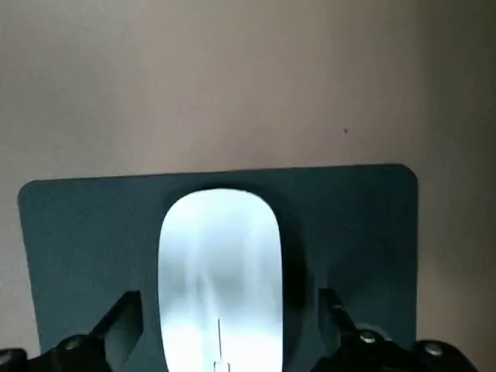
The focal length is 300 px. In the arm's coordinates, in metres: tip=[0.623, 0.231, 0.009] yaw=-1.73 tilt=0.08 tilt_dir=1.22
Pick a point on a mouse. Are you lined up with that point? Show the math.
Mouse: pixel (219, 263)
Spot straight below the gripper: (232, 292)
Error right in the image ≈ -0.003 m
Error up in the image ≈ 0.021 m
Image right, in the arm's axes = (cos(yaw), sin(yaw)) = (cos(-1.73), sin(-1.73)) = (-0.159, -0.987)
Image up, in the arm's axes = (-sin(yaw), cos(yaw)) = (0.987, -0.159)
Move = error right · image right + error up · image up = -0.003 · (-0.159, -0.987) + 0.021 · (0.987, -0.159) = (0.021, 0.000) m
Goal = tip + move = (0.623, 0.231) + (0.021, 0.000) = (0.644, 0.231) m
Length of the move = √(0.021² + 0.000²) = 0.021 m
Lined up (within 0.02 m)? 0.021 ≥ 0.02, so no
